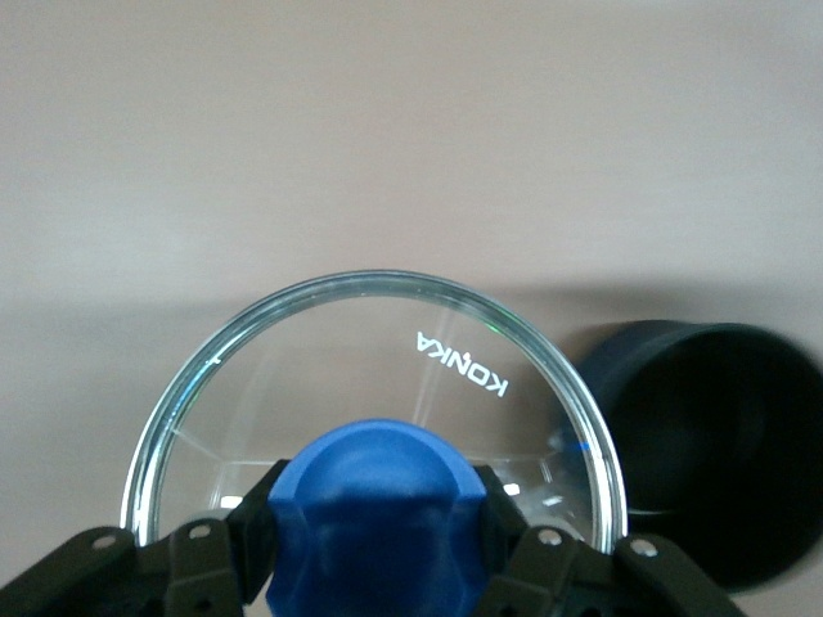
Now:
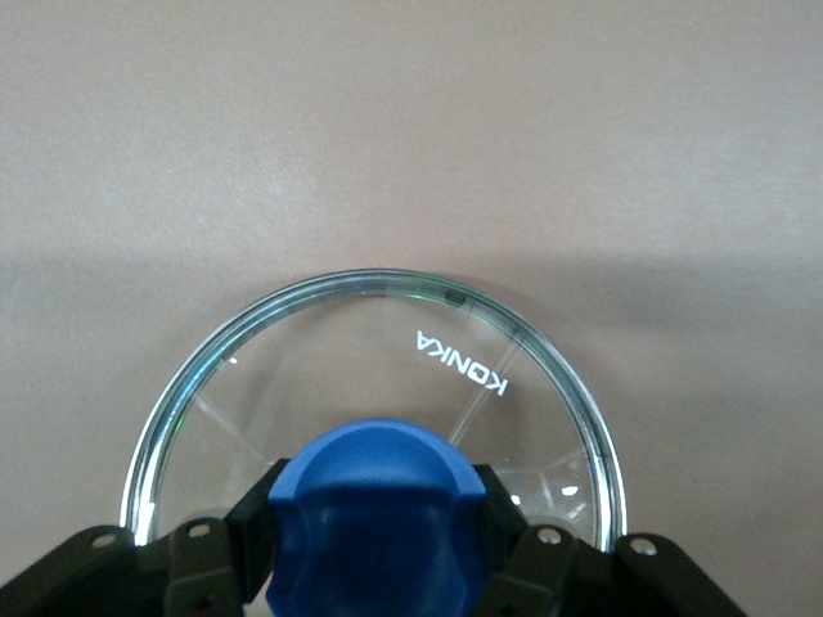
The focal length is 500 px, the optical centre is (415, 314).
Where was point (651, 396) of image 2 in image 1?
[246, 441]
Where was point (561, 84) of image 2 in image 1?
[171, 268]
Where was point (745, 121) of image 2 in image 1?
[277, 283]
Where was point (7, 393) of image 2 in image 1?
out of view
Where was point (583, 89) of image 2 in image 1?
[183, 270]
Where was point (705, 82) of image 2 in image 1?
[251, 263]
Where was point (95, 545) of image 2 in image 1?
on the gripper
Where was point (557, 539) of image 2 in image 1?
on the gripper
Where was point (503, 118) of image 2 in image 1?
[141, 289]
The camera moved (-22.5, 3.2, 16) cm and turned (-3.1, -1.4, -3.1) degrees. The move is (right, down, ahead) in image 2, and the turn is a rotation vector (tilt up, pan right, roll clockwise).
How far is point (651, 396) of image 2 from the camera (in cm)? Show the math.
Match in image 1: (246, 441)
Lens distortion: small
Without the rotation = (246, 441) rotated by (3.1, 1.4, 3.1) degrees = (256, 403)
Parallax in x = 256 - 651 = -395 px
Pixels from centre = 256 - 415 = -159 px
Depth = (focal length · move right - pixels from centre · move ahead) / parallax = (500 · (-22.5) - (-159) · 16) / (-395) = (-11250 - (-2544)) / (-395) = -8706 / (-395) = 22.0 cm
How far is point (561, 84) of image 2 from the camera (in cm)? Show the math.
Match in image 1: (171, 268)
Lens distortion: small
Without the rotation = (171, 268) rotated by (3.1, 1.4, 3.1) degrees = (188, 228)
Parallax in x = 188 - 561 = -373 px
Pixels from centre = 188 - 415 = -227 px
Depth = (focal length · move right - pixels from centre · move ahead) / parallax = (500 · (-22.5) - (-227) · 16) / (-373) = (-11250 - (-3632)) / (-373) = -7618 / (-373) = 20.4 cm
